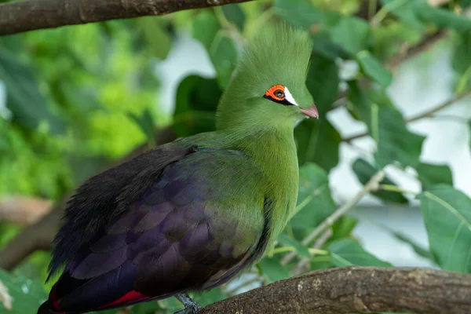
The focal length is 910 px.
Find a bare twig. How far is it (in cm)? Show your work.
Position in the image: (339, 213)
Opposite edges: (281, 264), (384, 173)
Apparent span = sqrt((384 - 281)^2 + (264 - 173)^2) = 137 px
Physical span: about 11.8 cm
Depth = focal length * physical span / apparent span = 910 * 11.8 / 137 = 78.4 cm
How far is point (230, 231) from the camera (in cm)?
62.5
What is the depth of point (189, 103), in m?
0.875
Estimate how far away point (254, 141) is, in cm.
67.9
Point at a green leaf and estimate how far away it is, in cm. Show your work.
Position in the image: (386, 130)
Opposite edges: (348, 84), (415, 166)
Apparent span = sqrt((415 - 348)^2 + (166 - 84)^2) = 106 px
Physical span: about 9.2 cm
Depth = focal length * physical span / apparent span = 910 * 9.2 / 106 = 79.0 cm
